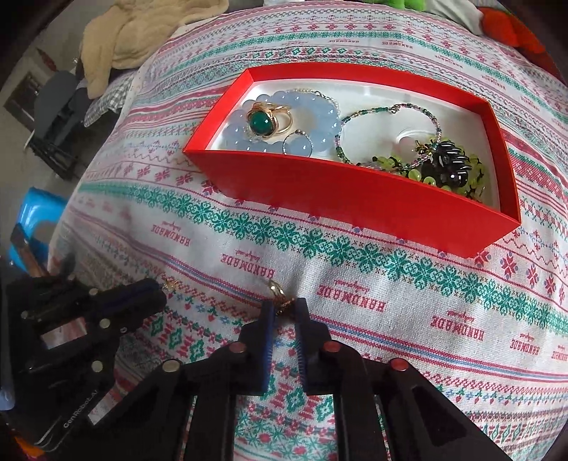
So how far away from us is point x=457, y=167 in this picture?
A. 34 mm
B. 73 mm
B. 73 mm
Please determine how far apart point x=457, y=167 and point x=316, y=179 are.
A. 46 mm
B. 70 mm
B. 70 mm
Tell me how far it is between point x=248, y=300 and point x=379, y=152.
A. 62 mm
B. 220 mm
C. 117 mm
C. 117 mm
Looking from the camera, how much further away is point x=248, y=300 than point x=379, y=152?
A. 15 mm
B. 32 mm
B. 32 mm
